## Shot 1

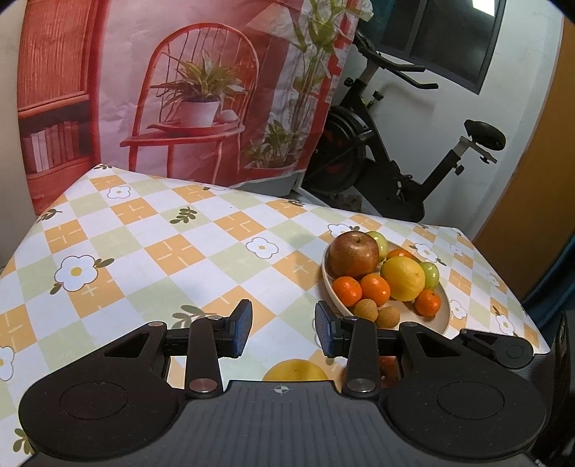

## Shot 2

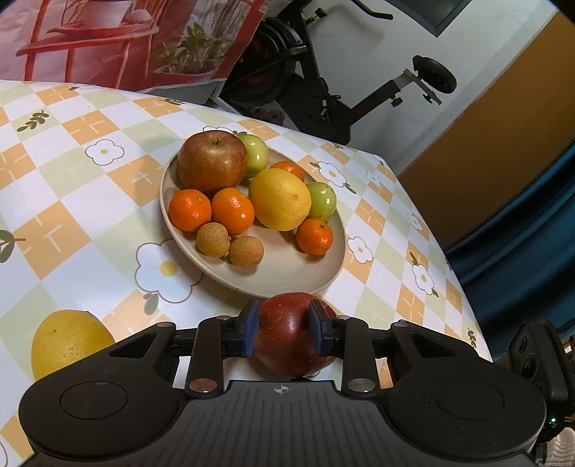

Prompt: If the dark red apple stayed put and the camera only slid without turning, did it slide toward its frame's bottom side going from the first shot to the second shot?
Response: yes

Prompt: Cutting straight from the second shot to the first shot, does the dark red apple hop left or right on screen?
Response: right

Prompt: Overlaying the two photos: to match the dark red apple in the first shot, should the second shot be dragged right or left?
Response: right

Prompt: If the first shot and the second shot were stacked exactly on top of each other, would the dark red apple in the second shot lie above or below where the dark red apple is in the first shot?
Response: above

